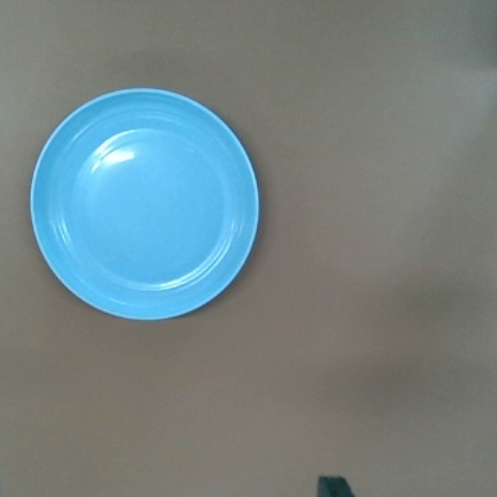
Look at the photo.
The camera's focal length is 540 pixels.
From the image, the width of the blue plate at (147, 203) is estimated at twenty centimetres.
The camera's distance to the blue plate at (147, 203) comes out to forty-nine centimetres.
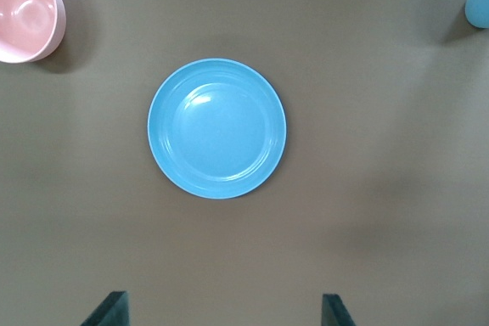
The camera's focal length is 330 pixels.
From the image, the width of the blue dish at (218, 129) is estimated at twenty centimetres.
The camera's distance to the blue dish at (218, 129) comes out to forty-nine centimetres.
